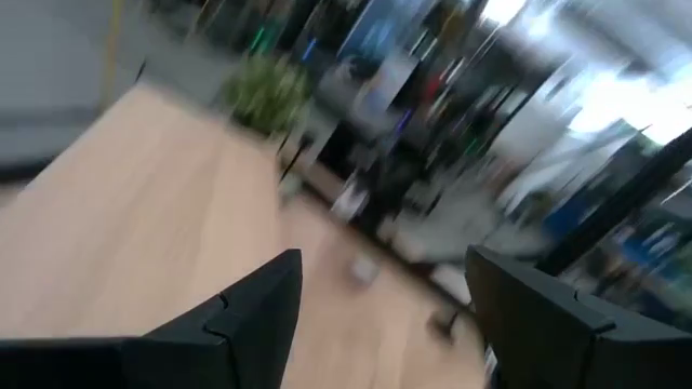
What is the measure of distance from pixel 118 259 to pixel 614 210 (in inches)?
30.88

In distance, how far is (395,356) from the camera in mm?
541

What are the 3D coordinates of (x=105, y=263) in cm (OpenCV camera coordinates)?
(-15.3, 4.1, 21.8)

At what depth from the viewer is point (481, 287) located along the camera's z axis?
0.10m

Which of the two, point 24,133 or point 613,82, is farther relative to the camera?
point 613,82

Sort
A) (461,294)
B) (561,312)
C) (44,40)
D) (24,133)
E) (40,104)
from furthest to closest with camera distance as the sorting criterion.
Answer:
(44,40) > (40,104) > (24,133) > (461,294) > (561,312)

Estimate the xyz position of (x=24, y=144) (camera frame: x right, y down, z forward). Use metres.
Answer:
(-1.428, -0.238, 1.526)

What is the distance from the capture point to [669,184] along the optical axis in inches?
25.30

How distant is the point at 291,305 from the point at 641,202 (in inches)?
30.68

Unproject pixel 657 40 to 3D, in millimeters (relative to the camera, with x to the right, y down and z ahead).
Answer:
(2616, -1335, 2935)

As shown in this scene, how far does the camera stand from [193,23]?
3.75 metres

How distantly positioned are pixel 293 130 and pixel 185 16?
12.726 ft

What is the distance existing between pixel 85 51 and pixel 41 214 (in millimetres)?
2904

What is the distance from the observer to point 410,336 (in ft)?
1.98

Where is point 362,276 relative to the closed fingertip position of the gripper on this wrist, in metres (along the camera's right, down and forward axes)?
(0.017, 0.129, 0.557)

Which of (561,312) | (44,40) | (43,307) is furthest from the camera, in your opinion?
(44,40)

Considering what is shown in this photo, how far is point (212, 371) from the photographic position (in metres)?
0.05

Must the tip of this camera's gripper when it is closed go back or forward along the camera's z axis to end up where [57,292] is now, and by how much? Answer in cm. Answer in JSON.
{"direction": "forward", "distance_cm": 7.9}

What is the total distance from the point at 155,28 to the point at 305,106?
3.57 m

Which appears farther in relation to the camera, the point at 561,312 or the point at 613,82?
the point at 613,82

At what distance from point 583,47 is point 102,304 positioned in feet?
12.60

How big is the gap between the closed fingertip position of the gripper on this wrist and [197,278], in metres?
0.19

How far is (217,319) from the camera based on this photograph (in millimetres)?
64

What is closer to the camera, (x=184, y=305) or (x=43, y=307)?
(x=43, y=307)

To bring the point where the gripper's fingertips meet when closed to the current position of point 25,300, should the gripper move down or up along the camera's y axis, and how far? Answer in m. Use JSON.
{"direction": "down", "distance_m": 0.033}

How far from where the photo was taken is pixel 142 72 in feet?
8.41

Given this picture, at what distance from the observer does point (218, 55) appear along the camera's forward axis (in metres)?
3.70
